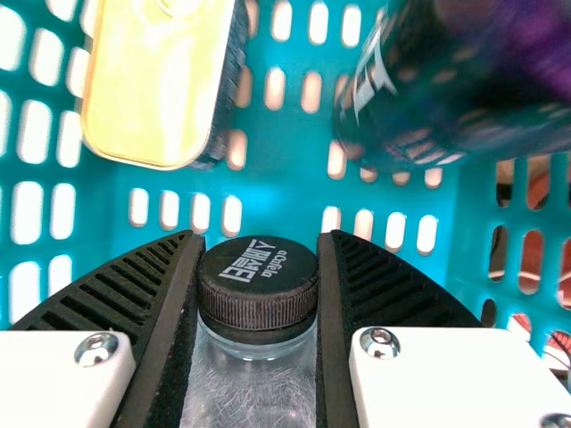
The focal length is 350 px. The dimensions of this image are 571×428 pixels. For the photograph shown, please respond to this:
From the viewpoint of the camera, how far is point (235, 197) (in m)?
0.196

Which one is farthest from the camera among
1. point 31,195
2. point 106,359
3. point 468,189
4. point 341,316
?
point 468,189

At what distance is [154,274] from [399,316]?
67mm

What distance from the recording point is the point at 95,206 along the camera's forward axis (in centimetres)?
18.3

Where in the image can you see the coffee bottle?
[251,383]

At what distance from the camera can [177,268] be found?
4.03 inches

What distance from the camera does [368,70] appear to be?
0.328 ft

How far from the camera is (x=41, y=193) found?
150 mm

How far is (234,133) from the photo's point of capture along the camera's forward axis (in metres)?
0.193

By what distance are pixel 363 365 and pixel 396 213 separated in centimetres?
14.2

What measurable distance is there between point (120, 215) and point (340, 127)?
130 millimetres

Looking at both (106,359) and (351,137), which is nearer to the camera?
(106,359)

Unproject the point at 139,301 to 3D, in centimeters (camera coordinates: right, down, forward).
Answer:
(-3.7, 2.4, 8.8)

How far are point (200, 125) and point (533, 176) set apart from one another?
0.459 ft

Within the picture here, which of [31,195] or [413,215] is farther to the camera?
[413,215]

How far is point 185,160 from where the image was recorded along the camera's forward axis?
0.144 meters

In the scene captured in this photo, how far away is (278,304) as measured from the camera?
0.101 m

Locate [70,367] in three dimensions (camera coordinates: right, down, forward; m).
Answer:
(-0.038, 0.028, 0.061)
